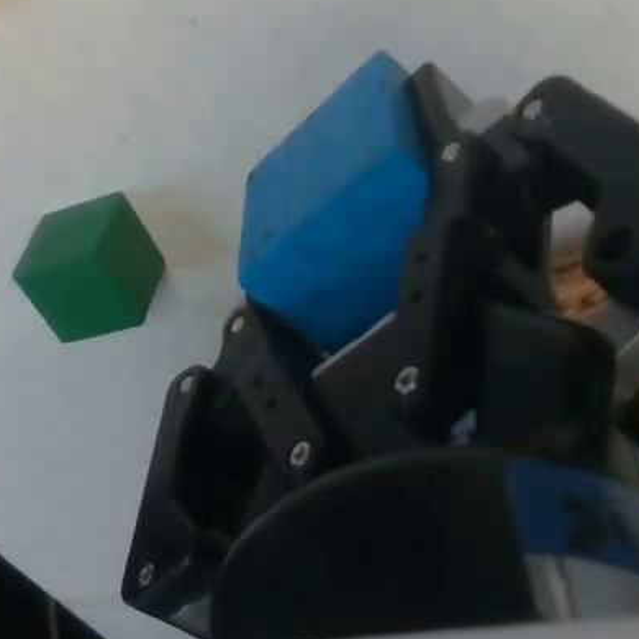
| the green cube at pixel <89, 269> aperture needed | 67 millimetres |
